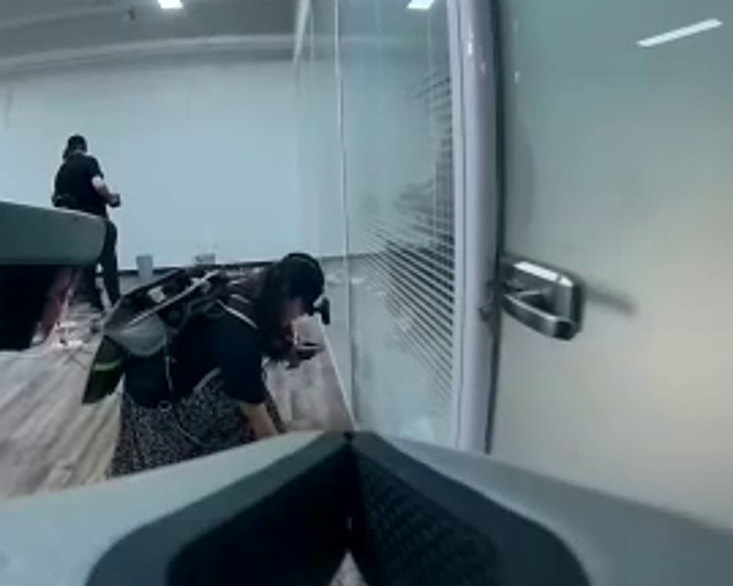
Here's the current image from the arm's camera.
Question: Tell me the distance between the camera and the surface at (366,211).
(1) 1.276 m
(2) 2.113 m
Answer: 1

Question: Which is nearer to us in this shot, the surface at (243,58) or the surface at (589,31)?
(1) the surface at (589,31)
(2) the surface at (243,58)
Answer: 1

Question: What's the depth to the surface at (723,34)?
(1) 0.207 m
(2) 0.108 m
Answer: 1

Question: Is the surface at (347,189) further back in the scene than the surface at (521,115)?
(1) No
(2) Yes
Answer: 2

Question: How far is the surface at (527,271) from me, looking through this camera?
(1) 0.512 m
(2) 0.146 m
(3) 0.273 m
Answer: 1

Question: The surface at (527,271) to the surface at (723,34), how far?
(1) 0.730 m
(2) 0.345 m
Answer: 2

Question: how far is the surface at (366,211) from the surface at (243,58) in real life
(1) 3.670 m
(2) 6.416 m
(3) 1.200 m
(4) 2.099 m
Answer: 1

